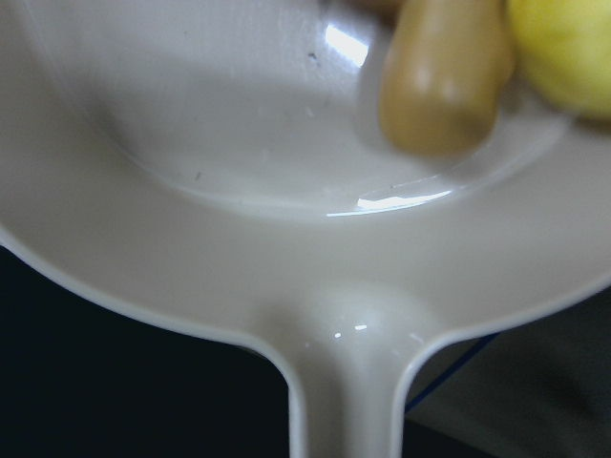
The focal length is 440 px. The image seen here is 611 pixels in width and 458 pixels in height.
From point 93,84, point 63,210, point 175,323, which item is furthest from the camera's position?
point 93,84

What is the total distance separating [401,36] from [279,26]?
0.141ft

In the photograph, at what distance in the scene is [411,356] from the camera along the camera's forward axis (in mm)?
116

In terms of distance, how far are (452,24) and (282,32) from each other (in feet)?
0.185

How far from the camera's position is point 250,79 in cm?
15.6

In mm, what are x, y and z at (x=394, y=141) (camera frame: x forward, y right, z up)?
(153, 31, 31)

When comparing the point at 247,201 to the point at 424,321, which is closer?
the point at 424,321

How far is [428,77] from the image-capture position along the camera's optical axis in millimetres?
136

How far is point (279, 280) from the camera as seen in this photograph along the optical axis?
5.53 inches

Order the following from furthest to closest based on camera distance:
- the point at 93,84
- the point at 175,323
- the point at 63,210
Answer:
the point at 93,84 → the point at 63,210 → the point at 175,323

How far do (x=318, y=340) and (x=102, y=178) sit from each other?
90 millimetres

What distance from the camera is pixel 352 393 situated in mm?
118

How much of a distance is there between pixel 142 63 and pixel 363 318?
114 mm

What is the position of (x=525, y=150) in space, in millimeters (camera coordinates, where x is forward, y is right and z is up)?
(163, 81, 30)

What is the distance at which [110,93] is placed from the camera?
0.157 meters

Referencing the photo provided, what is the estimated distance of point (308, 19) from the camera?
153mm

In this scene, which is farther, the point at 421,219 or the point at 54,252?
the point at 421,219

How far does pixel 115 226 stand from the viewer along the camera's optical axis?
0.139 m

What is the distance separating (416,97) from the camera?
0.454 ft

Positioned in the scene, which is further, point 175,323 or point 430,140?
point 430,140

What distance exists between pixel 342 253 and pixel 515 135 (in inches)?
3.04

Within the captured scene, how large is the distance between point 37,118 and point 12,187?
3.1 cm

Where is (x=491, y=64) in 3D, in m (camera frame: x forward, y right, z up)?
(0.136, 0.057, 0.051)
